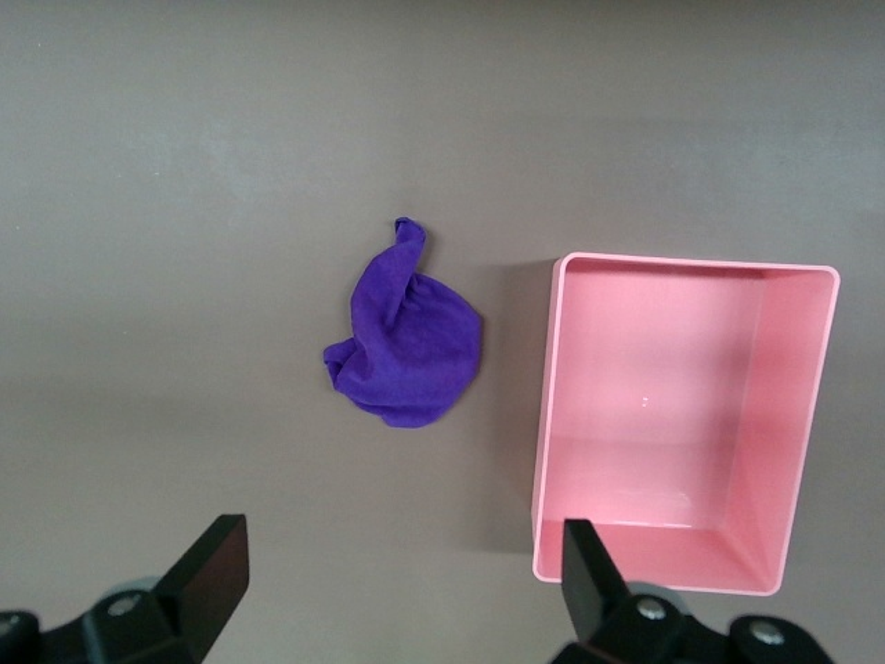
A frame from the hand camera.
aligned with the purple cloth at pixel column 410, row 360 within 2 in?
yes
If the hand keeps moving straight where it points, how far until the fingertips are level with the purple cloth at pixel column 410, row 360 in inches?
15.6 in in the pointing direction.
